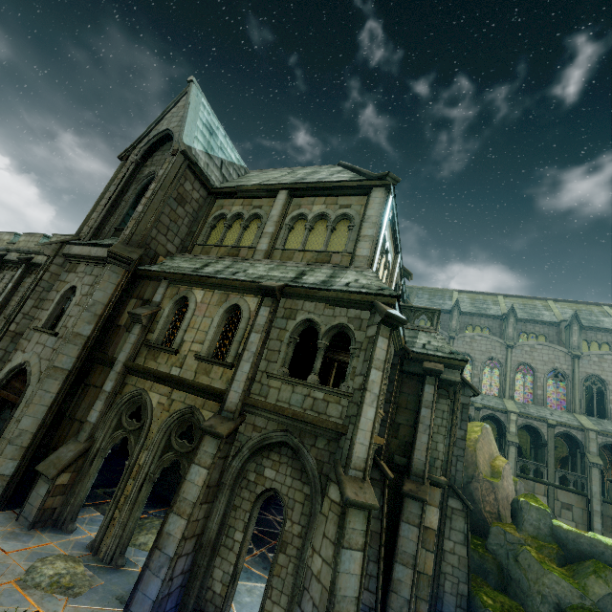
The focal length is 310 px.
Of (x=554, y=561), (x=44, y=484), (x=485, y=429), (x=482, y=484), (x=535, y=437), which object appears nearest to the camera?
(x=44, y=484)

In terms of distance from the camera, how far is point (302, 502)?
737cm

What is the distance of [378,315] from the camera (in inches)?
319

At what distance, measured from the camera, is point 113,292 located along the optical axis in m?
11.2

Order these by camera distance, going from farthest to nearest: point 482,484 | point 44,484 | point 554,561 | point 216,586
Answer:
point 482,484
point 554,561
point 44,484
point 216,586

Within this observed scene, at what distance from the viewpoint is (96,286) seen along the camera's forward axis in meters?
11.1

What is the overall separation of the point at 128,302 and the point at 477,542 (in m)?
17.0

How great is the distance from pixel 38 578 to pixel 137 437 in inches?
134

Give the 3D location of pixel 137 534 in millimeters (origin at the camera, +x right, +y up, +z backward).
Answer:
(-5335, -7209, -9672)

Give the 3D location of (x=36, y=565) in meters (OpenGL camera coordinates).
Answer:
(-6.25, -6.03, -7.11)

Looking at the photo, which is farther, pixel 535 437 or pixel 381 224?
pixel 535 437

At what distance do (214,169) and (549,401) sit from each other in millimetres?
54185

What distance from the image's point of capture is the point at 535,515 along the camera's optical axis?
1156 cm

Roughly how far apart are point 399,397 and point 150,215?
40.8 ft

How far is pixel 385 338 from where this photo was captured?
798 cm

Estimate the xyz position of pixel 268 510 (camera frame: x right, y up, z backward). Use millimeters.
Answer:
(-1985, -10727, -16078)

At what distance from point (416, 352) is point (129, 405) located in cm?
1049

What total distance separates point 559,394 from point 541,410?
1971cm

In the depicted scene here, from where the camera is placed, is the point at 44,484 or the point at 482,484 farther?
the point at 482,484

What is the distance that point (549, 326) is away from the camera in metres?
37.9

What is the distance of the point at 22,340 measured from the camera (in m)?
11.8

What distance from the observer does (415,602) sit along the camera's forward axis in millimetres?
9398
